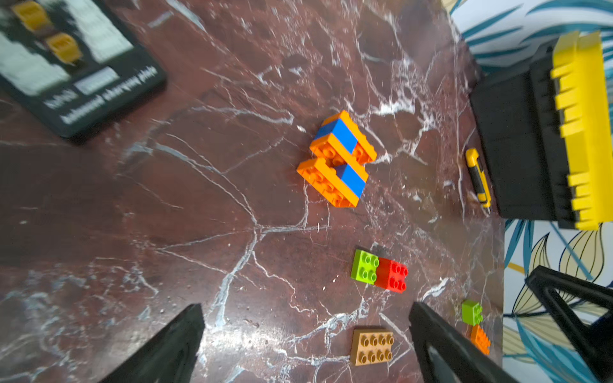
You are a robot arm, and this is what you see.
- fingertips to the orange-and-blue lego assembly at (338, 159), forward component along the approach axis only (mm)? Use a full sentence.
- The remaining forward travel before the fingers are even with the orange-and-blue lego assembly at (338, 159) is 150 millimeters.
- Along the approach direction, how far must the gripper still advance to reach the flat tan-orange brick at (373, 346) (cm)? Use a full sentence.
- The flat tan-orange brick at (373, 346) lies ahead of the gripper tips, along the gripper axis, by 8.6 centimeters.
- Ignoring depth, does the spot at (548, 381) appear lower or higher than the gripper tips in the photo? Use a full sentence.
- In the photo, the spot at (548, 381) appears lower than the gripper tips.
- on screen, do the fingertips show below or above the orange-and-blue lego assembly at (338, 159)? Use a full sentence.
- The fingertips appear below the orange-and-blue lego assembly at (338, 159) in the photo.
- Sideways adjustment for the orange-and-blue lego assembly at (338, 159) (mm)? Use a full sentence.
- The left/right displacement of the orange-and-blue lego assembly at (338, 159) relative to the tool tip is 35 millimeters to the right.
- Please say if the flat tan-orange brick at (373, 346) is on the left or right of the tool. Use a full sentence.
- Aligning the TCP with the flat tan-orange brick at (373, 346) requires a shift to the right.
